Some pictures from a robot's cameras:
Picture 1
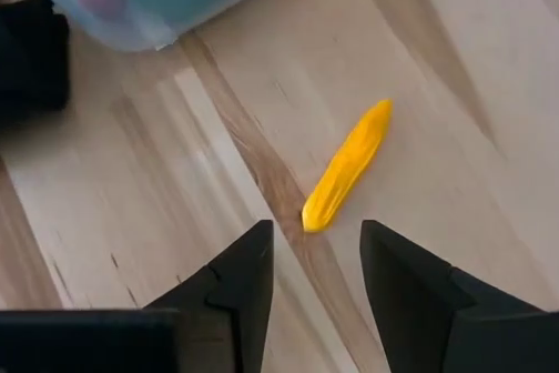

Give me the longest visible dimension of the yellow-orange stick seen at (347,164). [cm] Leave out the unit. 6.9
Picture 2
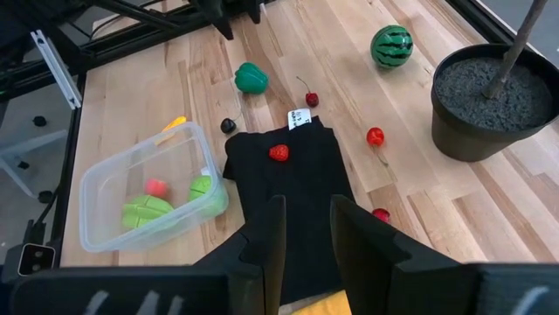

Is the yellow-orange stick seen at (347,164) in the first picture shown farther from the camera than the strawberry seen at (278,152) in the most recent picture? No
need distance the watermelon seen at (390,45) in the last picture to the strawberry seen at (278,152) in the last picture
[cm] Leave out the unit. 22.8
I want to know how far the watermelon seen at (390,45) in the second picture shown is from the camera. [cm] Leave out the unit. 41.4
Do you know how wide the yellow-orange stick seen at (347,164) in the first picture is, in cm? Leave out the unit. 1.4
